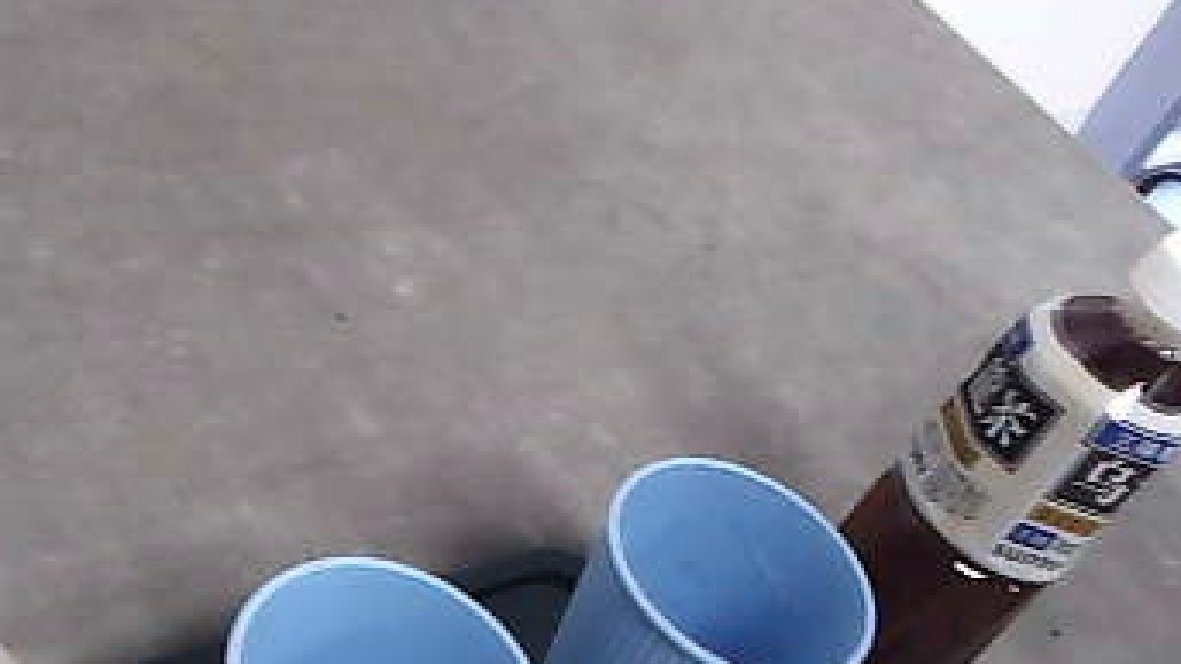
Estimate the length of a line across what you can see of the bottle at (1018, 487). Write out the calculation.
Physical span ≈ 5.9 cm
Edge pixels: (939, 410), (1082, 550)
Span in pixels = √((1082 − 939)² + (550 − 410)²) = 200 px
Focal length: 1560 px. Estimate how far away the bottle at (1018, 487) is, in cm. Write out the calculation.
Depth = focal length × physical span / span in pixels = 1560 × 5.9 / 200 = 46.0 cm
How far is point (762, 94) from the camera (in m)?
0.899
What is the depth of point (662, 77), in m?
0.871
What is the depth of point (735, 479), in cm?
47.6
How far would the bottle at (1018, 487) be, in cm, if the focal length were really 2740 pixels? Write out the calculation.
Depth = focal length × physical span / span in pixels = 2740 × 5.9 / 200 = 80.8 cm
